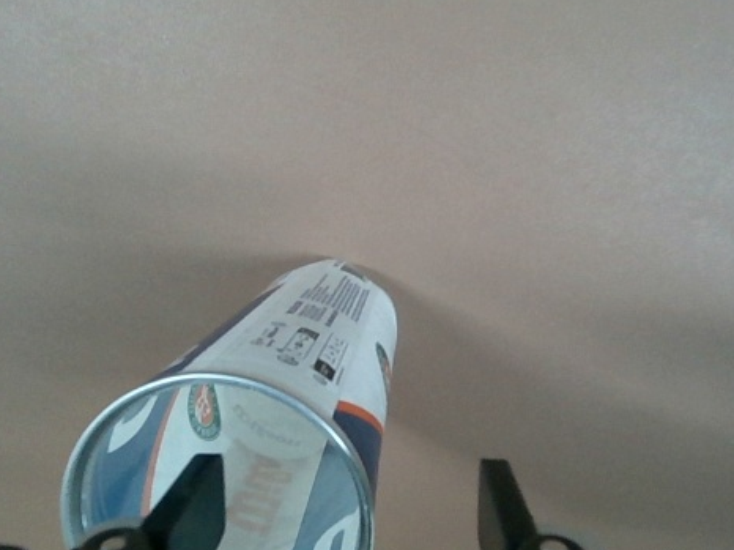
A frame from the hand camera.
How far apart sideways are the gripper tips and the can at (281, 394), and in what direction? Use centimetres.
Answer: 1.6 cm to the left
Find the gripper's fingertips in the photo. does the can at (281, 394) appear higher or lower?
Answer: higher
